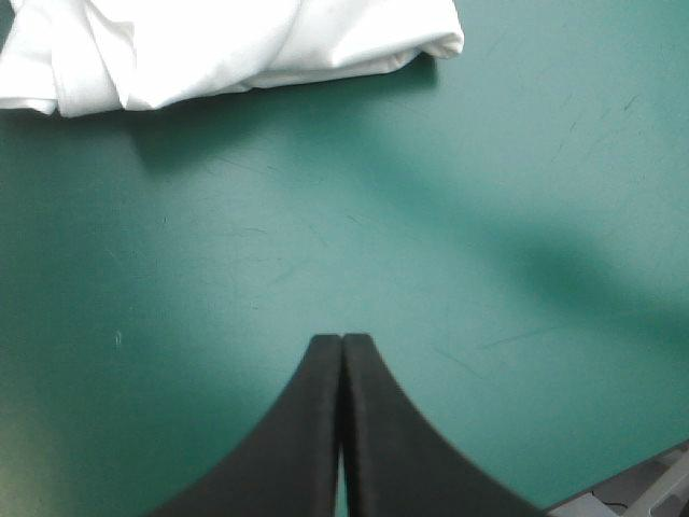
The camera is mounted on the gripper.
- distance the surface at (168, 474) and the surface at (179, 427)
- 2.3 cm
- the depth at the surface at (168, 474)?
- 27.8 cm
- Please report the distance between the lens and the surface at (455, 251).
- 34.3 cm
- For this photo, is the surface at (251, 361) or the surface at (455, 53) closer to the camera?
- the surface at (251, 361)
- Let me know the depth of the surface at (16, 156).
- 30.9 cm
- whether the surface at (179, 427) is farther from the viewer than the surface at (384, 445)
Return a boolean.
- true
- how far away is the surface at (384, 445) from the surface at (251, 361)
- 23.7 cm
